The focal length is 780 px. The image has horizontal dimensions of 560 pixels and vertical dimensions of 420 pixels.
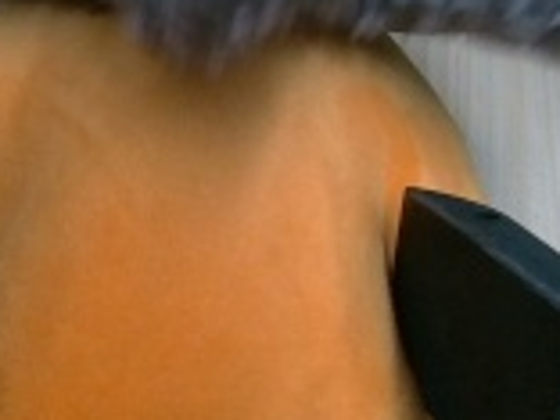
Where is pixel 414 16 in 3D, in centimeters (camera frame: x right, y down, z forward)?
(1.4, -2.2, 9.1)

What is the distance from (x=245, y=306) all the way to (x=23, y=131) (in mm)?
34

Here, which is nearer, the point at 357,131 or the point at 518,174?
the point at 357,131

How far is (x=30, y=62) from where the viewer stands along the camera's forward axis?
9.2cm

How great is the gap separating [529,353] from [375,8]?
0.04 metres

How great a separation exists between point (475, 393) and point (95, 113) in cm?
5.1

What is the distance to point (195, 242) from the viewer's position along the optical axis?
0.09 metres

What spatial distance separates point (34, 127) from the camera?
91 millimetres

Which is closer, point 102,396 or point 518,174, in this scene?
point 102,396

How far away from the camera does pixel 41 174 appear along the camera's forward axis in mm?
90

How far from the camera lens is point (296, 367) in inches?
3.46

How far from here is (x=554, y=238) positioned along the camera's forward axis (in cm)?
23.1

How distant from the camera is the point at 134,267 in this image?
0.09 m

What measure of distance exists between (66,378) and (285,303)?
0.03 m

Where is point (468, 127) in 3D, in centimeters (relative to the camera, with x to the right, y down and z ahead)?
(5.4, -2.5, 25.2)

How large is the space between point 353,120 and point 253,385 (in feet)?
0.11

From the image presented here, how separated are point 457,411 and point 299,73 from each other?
41 millimetres

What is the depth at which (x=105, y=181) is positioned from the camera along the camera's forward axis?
0.293 feet

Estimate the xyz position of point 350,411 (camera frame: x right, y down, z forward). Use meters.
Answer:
(0.007, 0.022, 0.088)

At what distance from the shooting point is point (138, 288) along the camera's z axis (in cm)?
8.7
